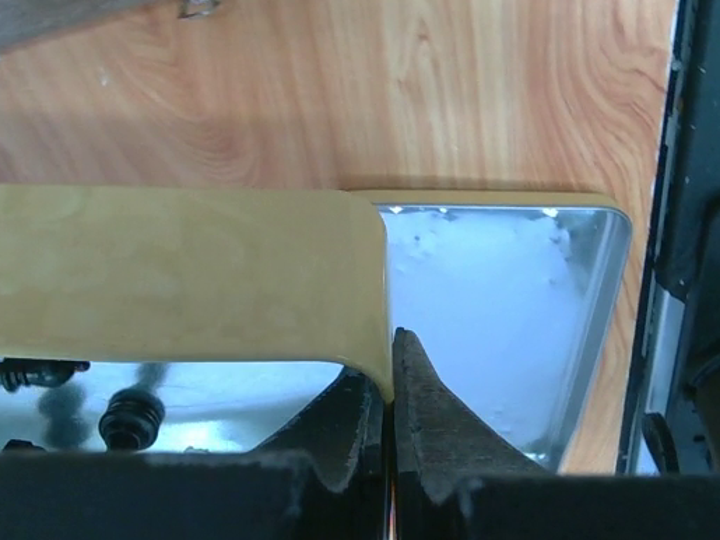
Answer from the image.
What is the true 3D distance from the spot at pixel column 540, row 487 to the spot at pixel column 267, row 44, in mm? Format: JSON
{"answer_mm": 201}

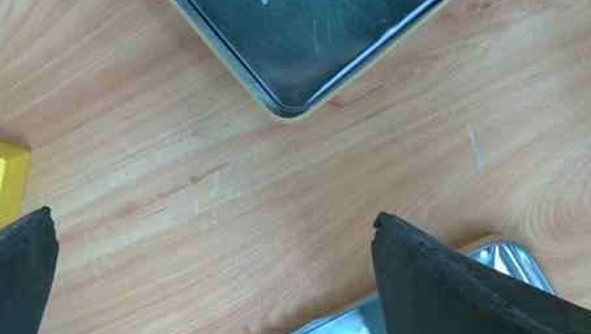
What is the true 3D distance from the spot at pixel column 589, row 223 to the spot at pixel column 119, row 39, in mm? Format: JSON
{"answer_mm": 231}

